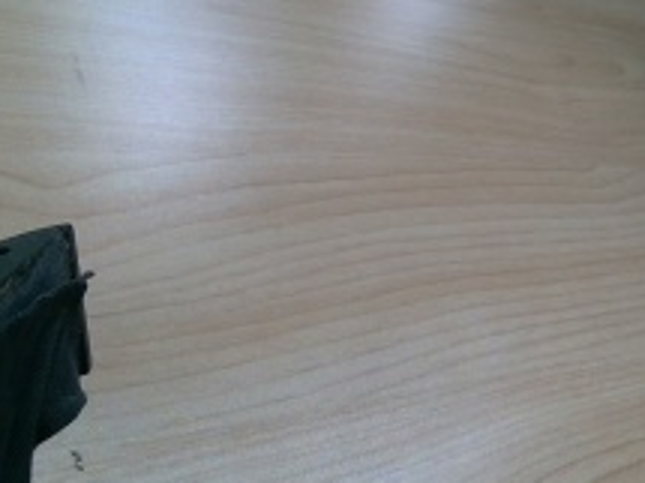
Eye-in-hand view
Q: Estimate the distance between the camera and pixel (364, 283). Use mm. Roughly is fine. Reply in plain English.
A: From where the picture was taken, pixel (364, 283) is about 180mm away.
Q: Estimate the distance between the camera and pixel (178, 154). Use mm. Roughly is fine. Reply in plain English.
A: From where the picture was taken, pixel (178, 154) is about 193mm away.
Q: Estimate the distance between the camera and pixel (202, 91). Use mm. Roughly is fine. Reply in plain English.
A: From where the picture was taken, pixel (202, 91) is about 220mm away.
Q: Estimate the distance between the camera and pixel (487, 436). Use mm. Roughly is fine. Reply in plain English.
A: From where the picture was taken, pixel (487, 436) is about 156mm away.
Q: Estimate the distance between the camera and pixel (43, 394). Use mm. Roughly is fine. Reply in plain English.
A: From where the picture was taken, pixel (43, 394) is about 79mm away.
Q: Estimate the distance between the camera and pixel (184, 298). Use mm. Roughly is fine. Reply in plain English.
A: From where the picture was taken, pixel (184, 298) is about 156mm away.
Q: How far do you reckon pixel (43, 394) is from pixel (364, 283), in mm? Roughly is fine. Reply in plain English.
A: The vector from pixel (43, 394) to pixel (364, 283) has a length of 111mm.
